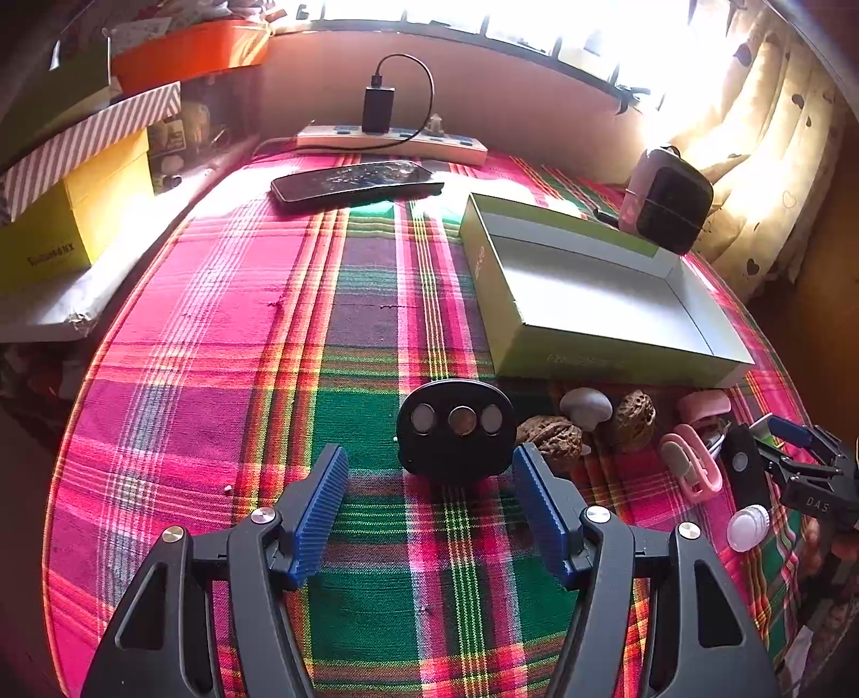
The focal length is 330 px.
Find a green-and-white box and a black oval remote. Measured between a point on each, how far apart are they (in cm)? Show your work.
Green-and-white box: at (574, 296), depth ≈ 22.1 cm
Black oval remote: at (455, 425), depth ≈ 11.4 cm
Offset across the image ≈ 11.9 cm
Depth offset = 22.1 - 11.4 = 10.7 cm
Straight-line distance = sqrt(offset across the image^2 + depth offset^2) = sqrt(11.9^2 + 10.7^2) = 16.0 cm
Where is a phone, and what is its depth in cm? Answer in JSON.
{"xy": [353, 185], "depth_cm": 25.7}
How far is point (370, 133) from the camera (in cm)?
35.4
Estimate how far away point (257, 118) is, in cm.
40.1
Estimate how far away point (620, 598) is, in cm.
4.4
